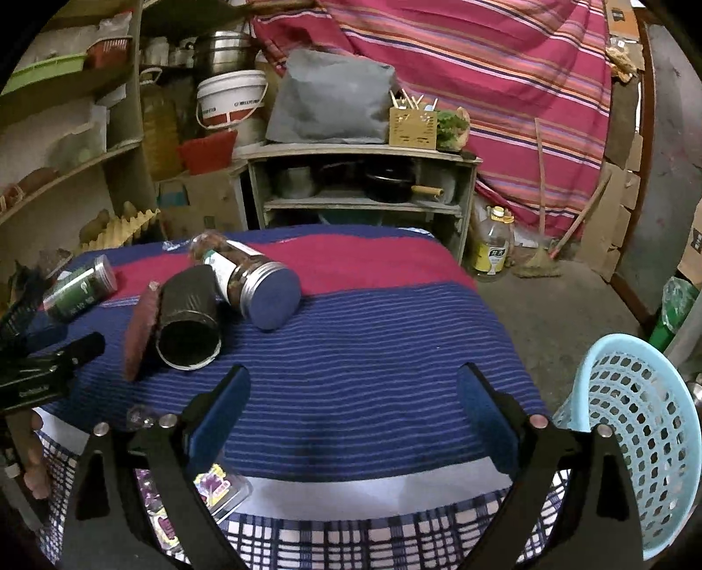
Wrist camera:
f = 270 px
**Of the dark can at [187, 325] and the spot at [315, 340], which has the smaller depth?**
Going with the dark can at [187, 325].

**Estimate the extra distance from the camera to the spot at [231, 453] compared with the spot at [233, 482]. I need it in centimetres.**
It's 2.0 cm farther away.

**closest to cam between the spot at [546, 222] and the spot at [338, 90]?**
The spot at [338, 90] is nearer the lens.

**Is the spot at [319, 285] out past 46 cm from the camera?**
nope

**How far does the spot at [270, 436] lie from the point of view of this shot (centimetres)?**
Somewhere near 15.2 cm.

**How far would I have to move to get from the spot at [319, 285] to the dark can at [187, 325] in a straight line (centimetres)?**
Just about 13.5 cm.

